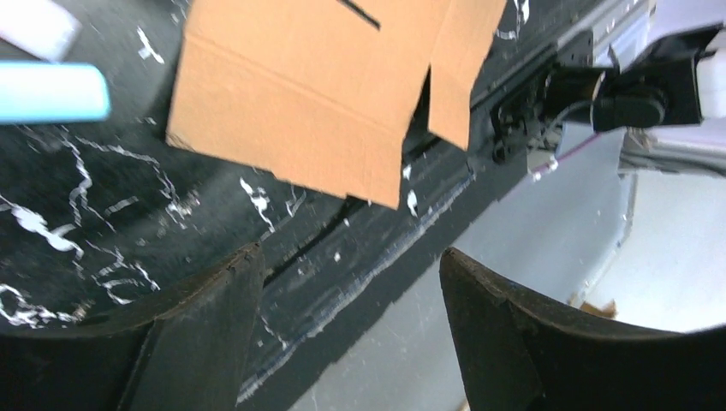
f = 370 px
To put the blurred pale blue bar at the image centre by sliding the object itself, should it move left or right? Right
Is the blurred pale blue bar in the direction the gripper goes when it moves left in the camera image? Yes
